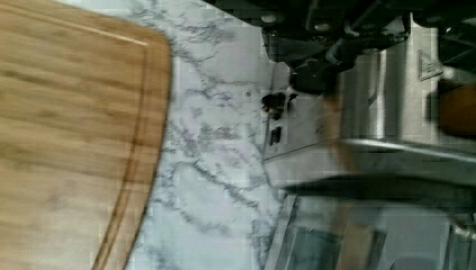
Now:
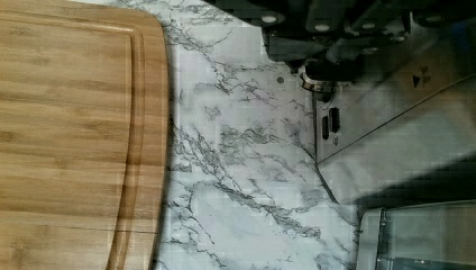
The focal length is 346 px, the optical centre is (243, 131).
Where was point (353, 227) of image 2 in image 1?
[279, 204]
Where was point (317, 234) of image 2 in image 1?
[255, 206]
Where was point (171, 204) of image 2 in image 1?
[159, 175]
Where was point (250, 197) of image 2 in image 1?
[215, 176]
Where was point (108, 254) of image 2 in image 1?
[114, 204]
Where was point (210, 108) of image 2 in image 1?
[194, 109]
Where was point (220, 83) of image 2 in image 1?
[204, 91]
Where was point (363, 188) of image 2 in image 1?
[286, 182]
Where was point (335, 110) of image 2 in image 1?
[279, 129]
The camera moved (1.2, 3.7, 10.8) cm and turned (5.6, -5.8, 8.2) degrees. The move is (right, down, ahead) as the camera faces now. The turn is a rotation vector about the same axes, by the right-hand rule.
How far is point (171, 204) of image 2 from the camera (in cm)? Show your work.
Match in image 1: (159, 175)
Lens distortion: small
With the camera's turn undone = (159, 175) rotated by (-5.6, 5.8, -8.2) degrees = (204, 218)
Disparity in x = 204 - 171 = 33 px
Pixels from centre = 204 - 243 = -39 px
Depth = (focal length * move right - pixels from centre * move ahead) / disparity = (346 * 1.2 - (-39) * 10.8) / 33 = (415.2 - (-421.2)) / 33 = 836.4 / 33 = 25.3 cm
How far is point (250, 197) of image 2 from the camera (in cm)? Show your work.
Match in image 1: (215, 176)
Lens distortion: small
With the camera's turn undone = (215, 176) rotated by (-5.6, 5.8, -8.2) degrees = (259, 212)
Disparity in y = 212 - 197 = 15 px
Pixels from centre = 212 - 131 = 81 px
Depth = (focal length * move down - pixels from centre * move ahead) / disparity = (346 * 3.7 - 81 * 10.8) / 15 = (1280.2 - 874.8) / 15 = 405.4 / 15 = 27.0 cm
